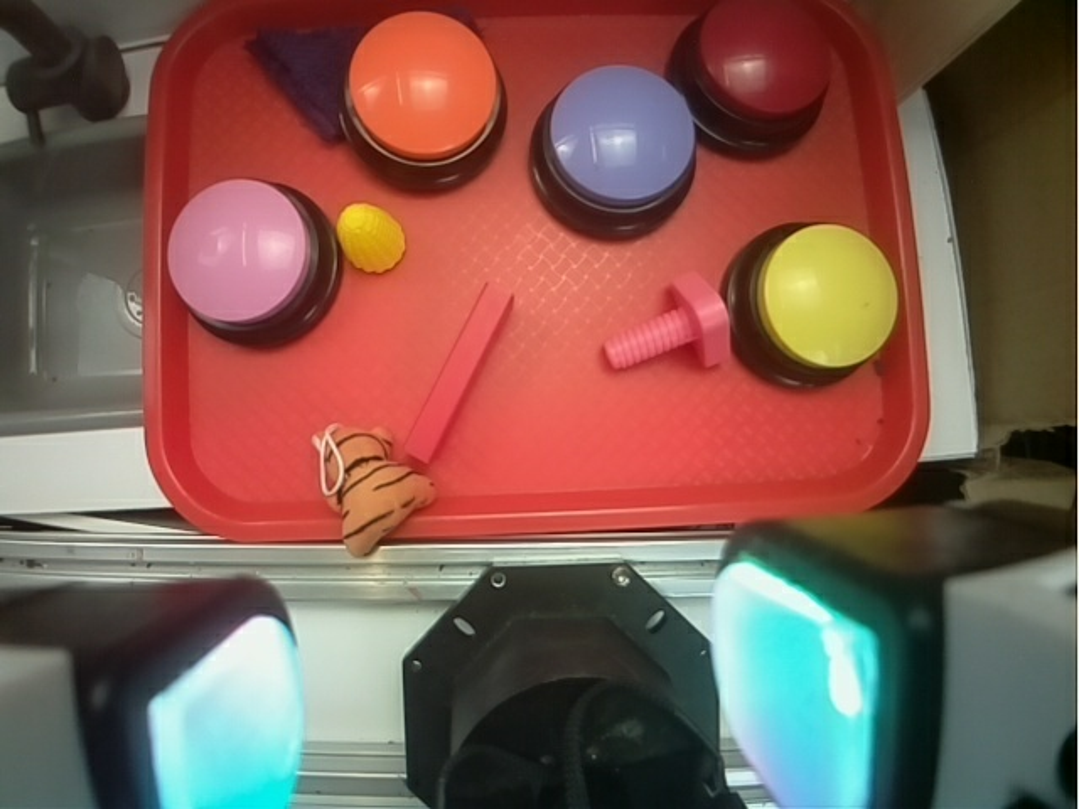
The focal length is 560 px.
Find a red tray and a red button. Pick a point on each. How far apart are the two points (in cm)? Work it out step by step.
Red tray: at (557, 492), depth ≈ 29.0 cm
Red button: at (762, 58), depth ≈ 27.2 cm
Gap in the image plane ≈ 24.8 cm
Depth gap = 29.0 - 27.2 = 1.8 cm
Total distance = √(gap in the image plane² + depth gap²) = √(24.8² + 1.8²) = 24.9 cm
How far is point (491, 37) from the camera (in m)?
0.300
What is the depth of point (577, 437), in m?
0.292
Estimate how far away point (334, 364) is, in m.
0.288
